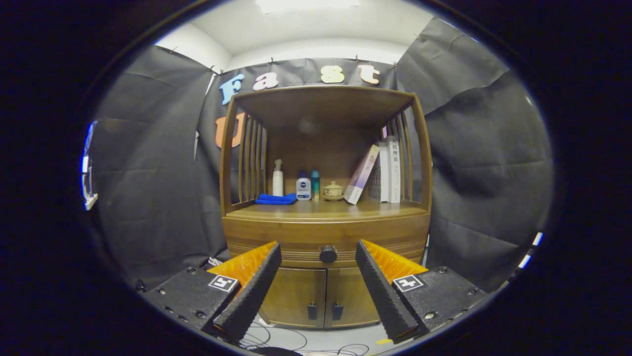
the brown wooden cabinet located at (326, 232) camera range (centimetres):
34
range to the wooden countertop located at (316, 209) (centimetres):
45
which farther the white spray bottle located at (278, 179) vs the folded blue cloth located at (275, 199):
white spray bottle
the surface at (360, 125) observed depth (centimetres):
66
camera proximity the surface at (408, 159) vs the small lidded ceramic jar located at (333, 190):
surface at (408, 159)
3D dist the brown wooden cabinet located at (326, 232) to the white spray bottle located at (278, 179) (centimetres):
38
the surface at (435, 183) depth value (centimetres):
83
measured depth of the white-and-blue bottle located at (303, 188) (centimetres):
63
